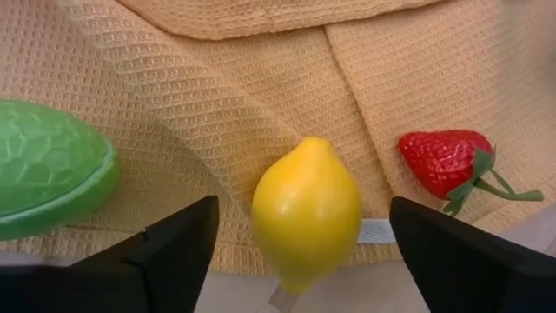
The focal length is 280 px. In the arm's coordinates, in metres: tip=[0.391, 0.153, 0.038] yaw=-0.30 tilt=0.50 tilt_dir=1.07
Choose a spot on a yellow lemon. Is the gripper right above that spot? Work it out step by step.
Yellow lemon: at (306, 211)
Spot straight below the gripper: (306, 208)
Offset right in the image: about -0.002 m
Offset up in the image: about -0.001 m
Image right, in the arm's axes = (cos(yaw), sin(yaw)) = (cos(-0.30), sin(-0.30)) = (0.955, -0.296)
Image up, in the arm's axes = (-sin(yaw), cos(yaw)) = (0.296, 0.955)
Move = offset right * image right + offset up * image up = -0.002 * (0.955, -0.296) + (-0.001) * (0.296, 0.955) = (-0.002, 0.000) m
Goal = tip + move = (0.391, 0.153) + (-0.002, 0.000) = (0.389, 0.153) m
Length of the move = sqrt((-0.002)^2 + 0.000^2) = 0.002 m
Lined up (within 0.02 m)? 0.002 < 0.02, so yes
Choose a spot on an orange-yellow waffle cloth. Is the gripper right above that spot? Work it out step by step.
Orange-yellow waffle cloth: at (217, 103)
Spot straight below the gripper: (306, 208)
Offset right in the image: about -0.035 m
Offset up in the image: about 0.040 m
Image right, in the arm's axes = (cos(yaw), sin(yaw)) = (cos(-0.30), sin(-0.30)) = (0.955, -0.296)
Image up, in the arm's axes = (-sin(yaw), cos(yaw)) = (0.296, 0.955)
Move = offset right * image right + offset up * image up = -0.035 * (0.955, -0.296) + 0.040 * (0.296, 0.955) = (-0.022, 0.049) m
Goal = tip + move = (0.391, 0.153) + (-0.022, 0.049) = (0.369, 0.202) m
Length of the move = sqrt((-0.022)^2 + 0.049^2) = 0.054 m
Lined up (within 0.02 m)? 0.054 >= 0.02, so no
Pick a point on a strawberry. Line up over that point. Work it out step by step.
Strawberry: at (447, 163)
Spot straight below the gripper: (306, 208)
Offset right in the image: about 0.059 m
Offset up in the image: about 0.018 m
Image right, in the arm's axes = (cos(yaw), sin(yaw)) = (cos(-0.30), sin(-0.30)) = (0.955, -0.296)
Image up, in the arm's axes = (-sin(yaw), cos(yaw)) = (0.296, 0.955)
Move = offset right * image right + offset up * image up = 0.059 * (0.955, -0.296) + 0.018 * (0.296, 0.955) = (0.062, 0.000) m
Goal = tip + move = (0.391, 0.153) + (0.062, 0.000) = (0.453, 0.153) m
Length of the move = sqrt(0.062^2 + 0.000^2) = 0.062 m
Lined up to begin with (within 0.02 m)? 0.062 >= 0.02, so no
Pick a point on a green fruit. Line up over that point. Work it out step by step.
Green fruit: at (48, 177)
Spot straight below the gripper: (306, 208)
Offset right in the image: about -0.085 m
Offset up in the image: about 0.010 m
Image right, in the arm's axes = (cos(yaw), sin(yaw)) = (cos(-0.30), sin(-0.30)) = (0.955, -0.296)
Image up, in the arm's axes = (-sin(yaw), cos(yaw)) = (0.296, 0.955)
Move = offset right * image right + offset up * image up = -0.085 * (0.955, -0.296) + 0.010 * (0.296, 0.955) = (-0.078, 0.035) m
Goal = tip + move = (0.391, 0.153) + (-0.078, 0.035) = (0.313, 0.188) m
Length of the move = sqrt((-0.078)^2 + 0.035^2) = 0.085 m
Lined up to begin with (within 0.02 m)? 0.085 >= 0.02, so no
